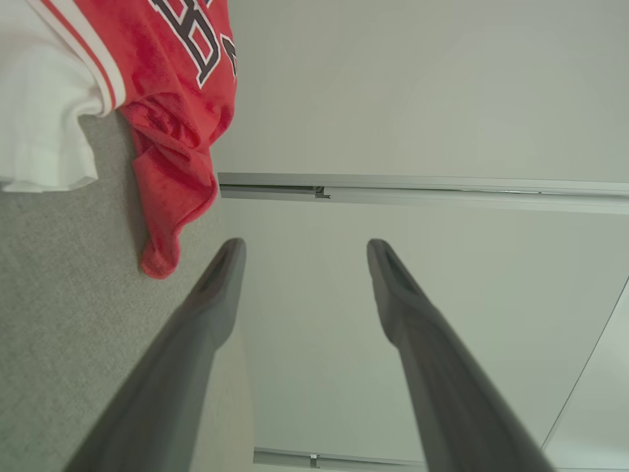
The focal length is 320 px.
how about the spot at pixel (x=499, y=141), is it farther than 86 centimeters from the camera no
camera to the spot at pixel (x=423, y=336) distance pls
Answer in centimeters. 7.1 centimeters
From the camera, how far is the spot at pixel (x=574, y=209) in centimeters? 72.4 centimeters
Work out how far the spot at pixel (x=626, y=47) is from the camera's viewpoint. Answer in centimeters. 55.5 centimeters
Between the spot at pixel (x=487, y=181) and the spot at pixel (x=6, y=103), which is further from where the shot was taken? the spot at pixel (x=487, y=181)
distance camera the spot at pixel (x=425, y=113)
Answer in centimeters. 63.9 centimeters
